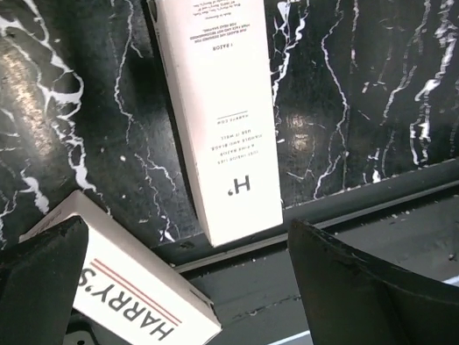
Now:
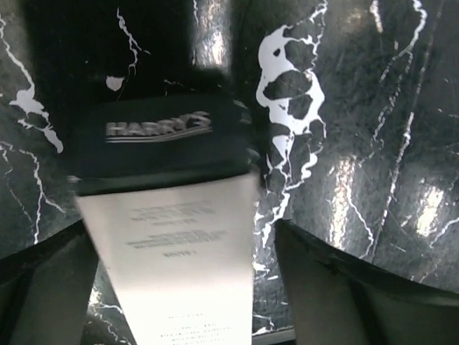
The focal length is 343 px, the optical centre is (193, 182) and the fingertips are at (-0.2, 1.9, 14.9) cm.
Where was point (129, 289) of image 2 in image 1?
[192, 87]
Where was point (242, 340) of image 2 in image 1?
[269, 155]
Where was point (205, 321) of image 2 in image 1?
[242, 127]
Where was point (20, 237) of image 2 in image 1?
[107, 80]
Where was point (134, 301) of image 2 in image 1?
[195, 101]
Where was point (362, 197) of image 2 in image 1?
[335, 59]
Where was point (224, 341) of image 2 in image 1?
[258, 154]
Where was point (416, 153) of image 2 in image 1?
[363, 24]
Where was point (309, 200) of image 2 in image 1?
[302, 60]
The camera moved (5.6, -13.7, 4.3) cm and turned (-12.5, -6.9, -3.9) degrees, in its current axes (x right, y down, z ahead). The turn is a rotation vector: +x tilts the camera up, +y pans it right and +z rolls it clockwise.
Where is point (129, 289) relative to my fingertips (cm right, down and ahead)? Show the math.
Same point in image 1: (192, 87)
Lens distortion: small
Corrected for the turn = (192, 87) rotated by (12.5, 6.9, 3.9) degrees = (245, 0)
Shift in y = 0 - 289 = -289 px
Pixels from centre = 0 - 182 = -182 px
Depth = (focal length * move down - pixels from centre * move ahead) / shift = (343 * (-13.7) - (-182) * 4.3) / (-289) = (-4699.1 - (-782.6)) / (-289) = -3916.5 / (-289) = 13.6 cm
Right of the camera = (x - centre x) * depth / focal length = (129 - 193) * 13.6 / 343 = -2.5 cm
Down from the camera = (y - centre y) * depth / focal length = (289 - 182) * 13.6 / 343 = 4.2 cm
From the fingertips = (right, down, depth) - fingertips = (-2.5, 4.2, 13.6) - (-0.2, 1.9, 14.9) = (-2.3, 2.3, -1.3) cm
Would closing now pinch that exact spot? maybe
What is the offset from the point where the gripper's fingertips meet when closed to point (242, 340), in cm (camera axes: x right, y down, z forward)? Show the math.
Same point in image 1: (269, 155)
Lens distortion: small
Corrected for the turn = (269, 155) rotated by (12.5, 6.9, 3.9) degrees = (323, 82)
Shift in y = 82 - 340 = -258 px
Pixels from centre = 82 - 182 = -100 px
Depth = (focal length * move down - pixels from centre * move ahead) / shift = (343 * (-13.7) - (-100) * 4.3) / (-258) = (-4699.1 - (-430)) / (-258) = -4269.1 / (-258) = 16.5 cm
Right of the camera = (x - centre x) * depth / focal length = (242 - 193) * 16.5 / 343 = 2.4 cm
Down from the camera = (y - centre y) * depth / focal length = (340 - 182) * 16.5 / 343 = 7.6 cm
From the fingertips = (right, down, depth) - fingertips = (2.4, 7.6, 16.5) - (-0.2, 1.9, 14.9) = (2.6, 5.7, 1.6) cm
Would closing now pinch that exact spot? no
